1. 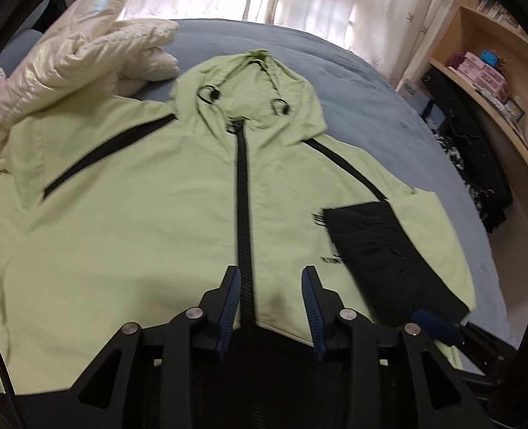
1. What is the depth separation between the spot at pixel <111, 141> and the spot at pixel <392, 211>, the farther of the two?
56 millimetres behind.
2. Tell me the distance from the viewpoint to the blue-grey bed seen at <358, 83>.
About 514 millimetres from the camera.
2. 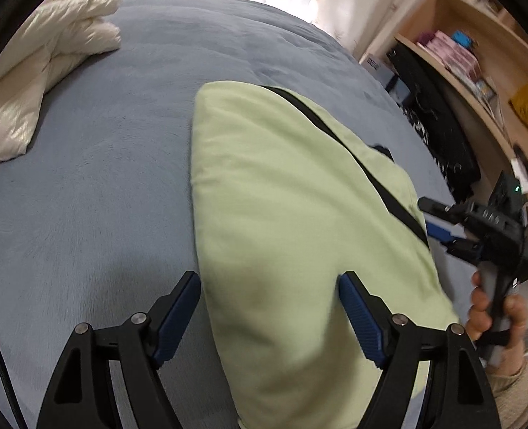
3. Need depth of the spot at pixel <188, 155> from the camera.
That's 182 millimetres.
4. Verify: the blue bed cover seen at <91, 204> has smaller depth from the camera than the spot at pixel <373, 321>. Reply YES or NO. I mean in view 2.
NO
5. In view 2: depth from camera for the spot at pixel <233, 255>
117 millimetres from the camera.
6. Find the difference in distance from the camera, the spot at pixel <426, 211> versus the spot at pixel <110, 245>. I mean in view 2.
Looks like 89 millimetres.
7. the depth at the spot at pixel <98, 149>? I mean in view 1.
Somewhere near 187 millimetres.
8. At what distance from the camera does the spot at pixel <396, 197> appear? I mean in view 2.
Its depth is about 226 millimetres.
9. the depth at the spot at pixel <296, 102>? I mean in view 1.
Around 320 millimetres.
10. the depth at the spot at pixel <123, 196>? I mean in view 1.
Approximately 178 millimetres.
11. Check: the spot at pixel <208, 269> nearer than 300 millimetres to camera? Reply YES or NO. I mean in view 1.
YES
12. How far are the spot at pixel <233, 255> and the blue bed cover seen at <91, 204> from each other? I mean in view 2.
About 120 millimetres apart.
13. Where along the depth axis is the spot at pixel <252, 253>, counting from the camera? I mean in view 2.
The depth is 116 millimetres.
